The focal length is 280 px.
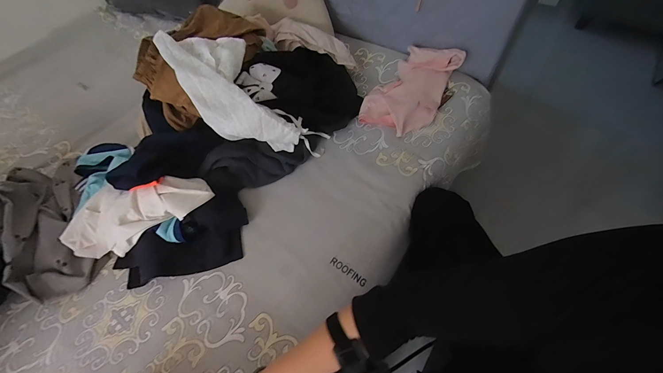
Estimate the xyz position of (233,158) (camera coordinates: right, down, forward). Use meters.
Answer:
(-0.238, -0.067, 0.676)

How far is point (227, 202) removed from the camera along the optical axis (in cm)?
64.7

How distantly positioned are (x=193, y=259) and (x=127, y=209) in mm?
176

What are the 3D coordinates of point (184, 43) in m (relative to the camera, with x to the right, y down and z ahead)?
(-0.343, -0.335, 0.653)

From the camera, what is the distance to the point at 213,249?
615 millimetres

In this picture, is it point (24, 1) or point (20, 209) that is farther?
point (24, 1)

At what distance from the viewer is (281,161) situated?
70.8 cm

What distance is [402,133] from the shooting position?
0.729 metres

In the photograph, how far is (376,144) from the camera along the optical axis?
739 millimetres

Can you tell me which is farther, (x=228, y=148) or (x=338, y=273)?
(x=228, y=148)

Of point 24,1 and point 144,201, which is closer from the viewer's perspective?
point 144,201

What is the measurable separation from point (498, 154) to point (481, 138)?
1.234ft

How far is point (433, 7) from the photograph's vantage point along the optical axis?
0.944m

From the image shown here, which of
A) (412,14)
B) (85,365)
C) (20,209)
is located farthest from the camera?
(412,14)

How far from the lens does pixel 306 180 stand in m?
0.692

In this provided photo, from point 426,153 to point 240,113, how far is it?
45.4 centimetres

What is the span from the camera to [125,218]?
59.7 cm

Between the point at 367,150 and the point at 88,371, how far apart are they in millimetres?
732

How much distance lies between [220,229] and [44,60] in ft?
3.495

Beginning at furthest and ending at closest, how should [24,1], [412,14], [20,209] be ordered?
[24,1]
[412,14]
[20,209]

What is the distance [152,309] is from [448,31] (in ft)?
3.861

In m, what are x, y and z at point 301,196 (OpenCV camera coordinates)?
(-0.072, 0.024, 0.668)

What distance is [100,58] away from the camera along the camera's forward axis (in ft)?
3.377
